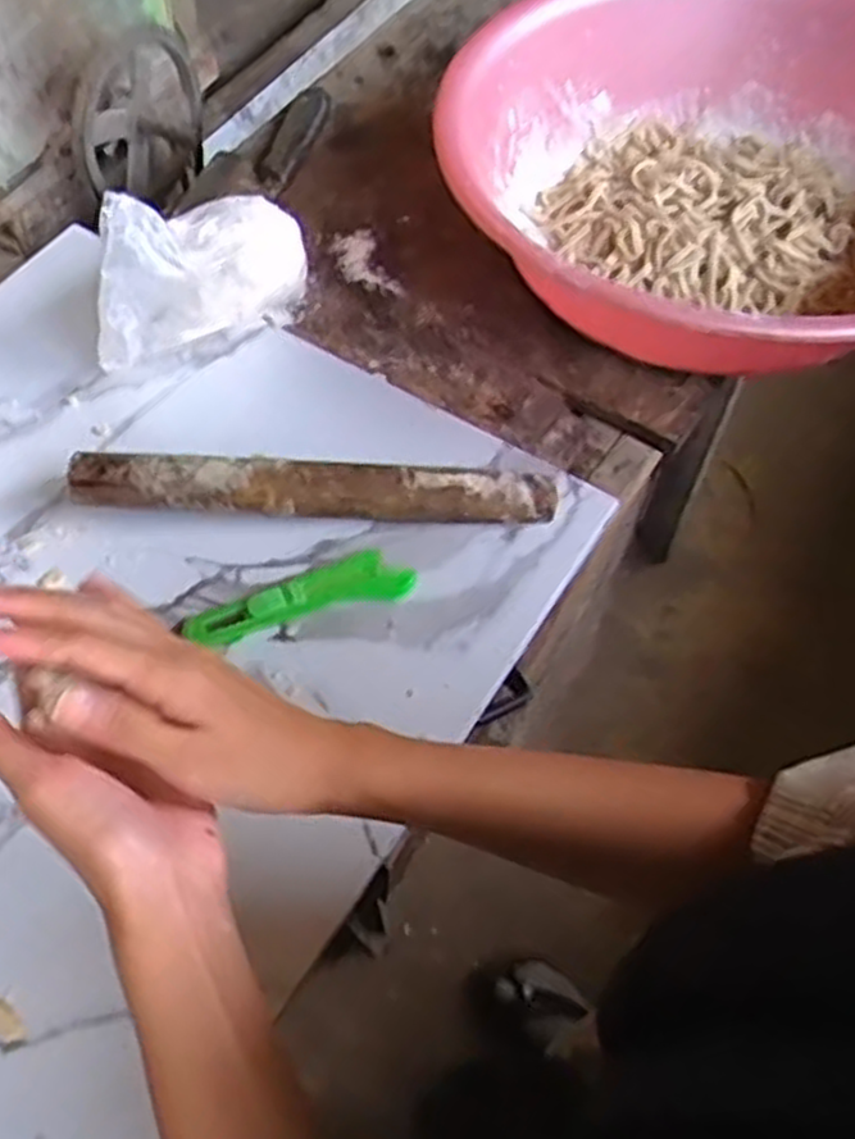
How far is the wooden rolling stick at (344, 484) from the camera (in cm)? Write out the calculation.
Edges: (68, 478), (559, 499)
True size ≈ 31.5 cm
Size in the image = √((559 - 68)² + (499 - 478)²) = 491 px
Focal length ≈ 960 px
Depth = focal length × true size / size in the image = 960 × 31.5 / 491 = 61.6 cm
